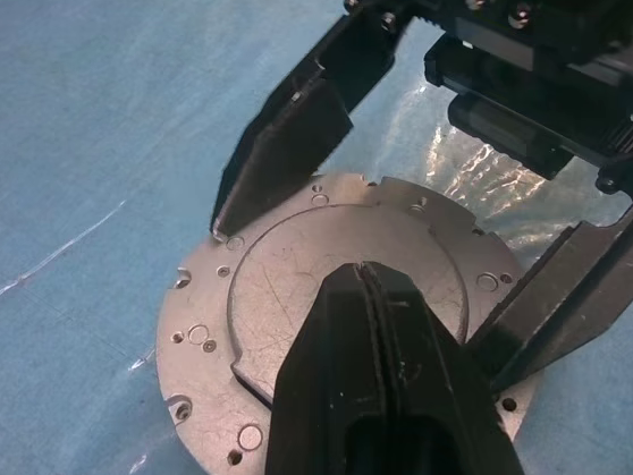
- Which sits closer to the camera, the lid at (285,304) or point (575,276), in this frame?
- Point (575,276) sits closer.
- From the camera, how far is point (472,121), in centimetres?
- Looks like 12.2 cm.
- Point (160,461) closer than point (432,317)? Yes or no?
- No.
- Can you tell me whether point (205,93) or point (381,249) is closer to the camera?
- Point (381,249) is closer.
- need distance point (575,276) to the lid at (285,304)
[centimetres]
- They're about 6.1 cm apart.
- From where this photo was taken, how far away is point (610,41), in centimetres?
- 7.4 cm from the camera.
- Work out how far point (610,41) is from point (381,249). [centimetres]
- It comes to 6.3 cm.
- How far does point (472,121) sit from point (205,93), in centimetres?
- About 14.3 cm apart.
